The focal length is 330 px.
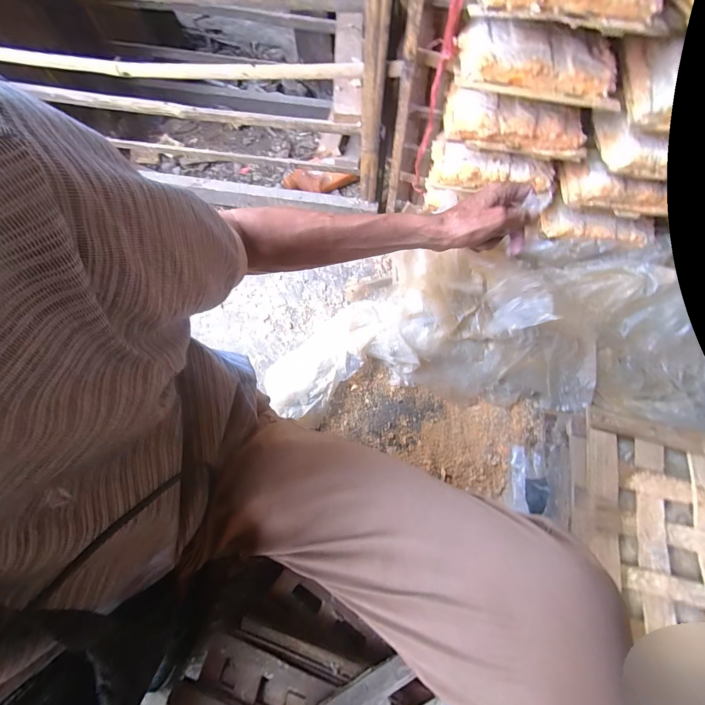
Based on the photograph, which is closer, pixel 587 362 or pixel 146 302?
pixel 146 302

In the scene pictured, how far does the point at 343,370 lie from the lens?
69.1 cm

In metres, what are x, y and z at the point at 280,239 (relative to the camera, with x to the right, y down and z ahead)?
(-0.087, -0.137, 0.399)

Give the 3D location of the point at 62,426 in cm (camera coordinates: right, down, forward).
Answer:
(-15.2, 3.9, 17.2)

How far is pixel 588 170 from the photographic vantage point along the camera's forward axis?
58.5 centimetres

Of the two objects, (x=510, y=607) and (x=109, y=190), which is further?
(x=510, y=607)

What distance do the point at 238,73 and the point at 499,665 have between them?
81.9cm

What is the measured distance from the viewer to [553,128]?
516 millimetres

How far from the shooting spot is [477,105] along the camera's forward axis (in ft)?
1.69

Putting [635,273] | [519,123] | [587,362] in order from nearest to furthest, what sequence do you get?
[519,123], [635,273], [587,362]

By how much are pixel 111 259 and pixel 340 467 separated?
0.24 meters

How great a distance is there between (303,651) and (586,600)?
1.468 feet

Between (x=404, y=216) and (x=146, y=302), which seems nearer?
(x=146, y=302)

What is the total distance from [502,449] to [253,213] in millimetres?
616

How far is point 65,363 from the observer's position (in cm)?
17.8

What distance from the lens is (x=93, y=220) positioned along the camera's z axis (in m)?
0.16

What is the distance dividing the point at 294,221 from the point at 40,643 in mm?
404

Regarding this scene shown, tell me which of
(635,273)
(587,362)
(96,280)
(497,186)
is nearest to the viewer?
(96,280)

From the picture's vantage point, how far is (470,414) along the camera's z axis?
693mm

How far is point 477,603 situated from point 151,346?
0.924ft

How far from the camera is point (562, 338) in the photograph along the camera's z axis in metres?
0.67

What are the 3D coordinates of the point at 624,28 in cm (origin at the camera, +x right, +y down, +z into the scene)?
(32.5, -38.7, 39.2)

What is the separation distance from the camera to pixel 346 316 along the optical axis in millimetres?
757
